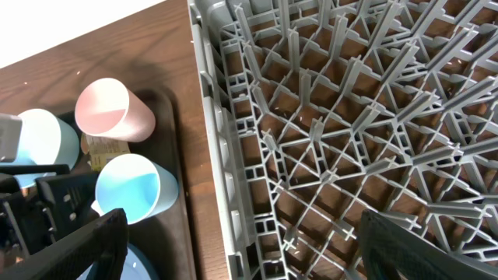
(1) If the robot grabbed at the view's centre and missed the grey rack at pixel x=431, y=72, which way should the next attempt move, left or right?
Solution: Right
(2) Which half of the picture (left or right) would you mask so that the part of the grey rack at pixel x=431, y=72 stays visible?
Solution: Left
